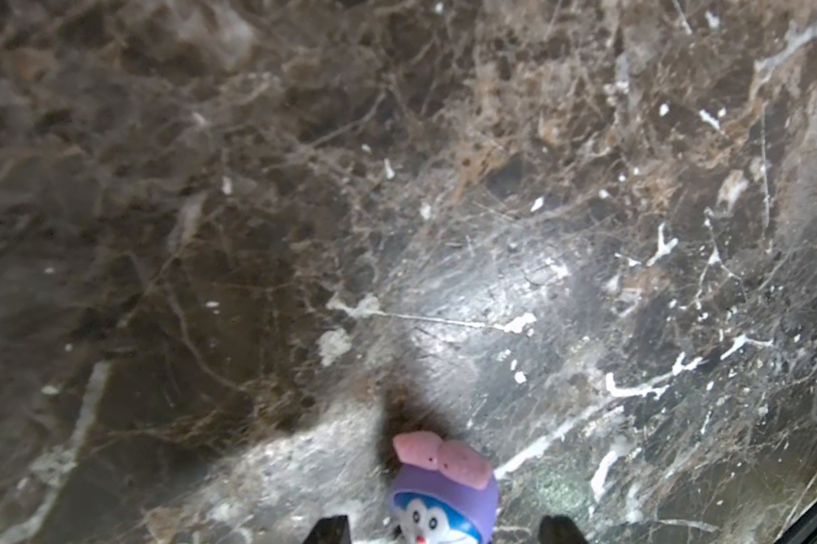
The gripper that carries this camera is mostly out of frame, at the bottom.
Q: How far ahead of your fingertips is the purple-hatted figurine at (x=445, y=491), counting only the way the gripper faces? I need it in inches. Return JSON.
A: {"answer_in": 0.7}
